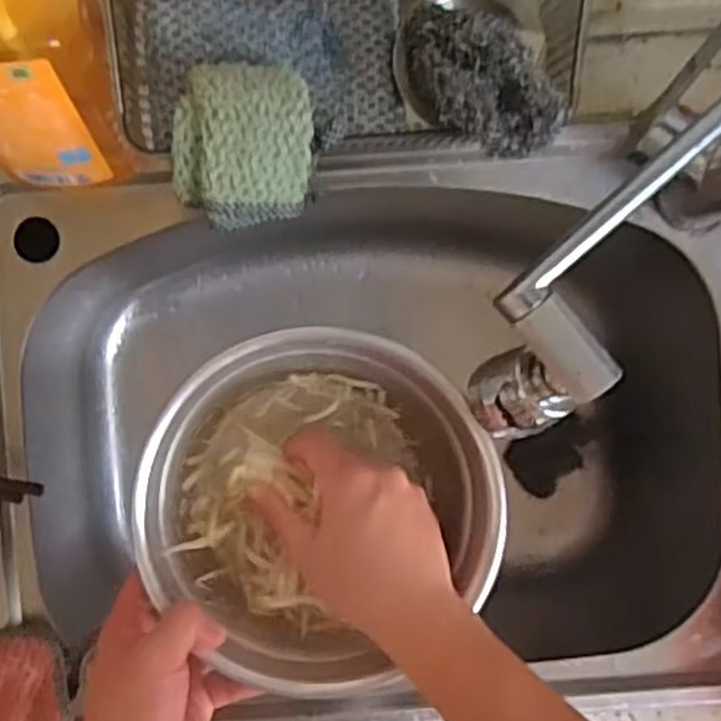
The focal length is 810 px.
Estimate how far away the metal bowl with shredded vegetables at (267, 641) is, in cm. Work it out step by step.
Edge pixels: (131, 511), (508, 511)
Real size ≈ 23.3 cm
Apparent size = 508 - 131 = 377 px
Distance = focal length * real size / apparent size = 810 * 23.3 / 377 = 50.1 cm
